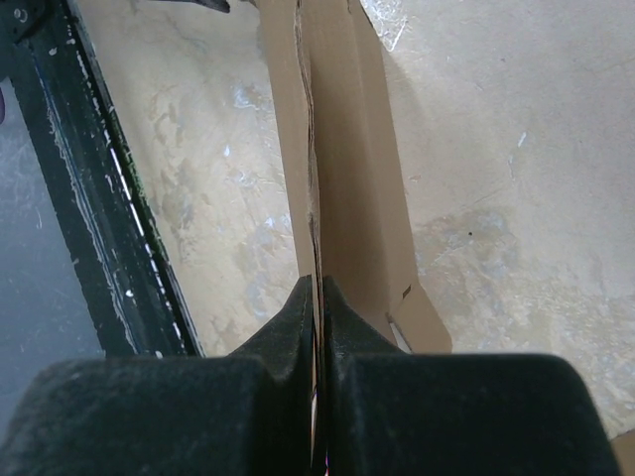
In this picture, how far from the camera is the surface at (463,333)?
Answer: 281 millimeters
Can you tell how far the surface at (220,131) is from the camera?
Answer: 349 millimeters
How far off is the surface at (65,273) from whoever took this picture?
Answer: 442 millimeters
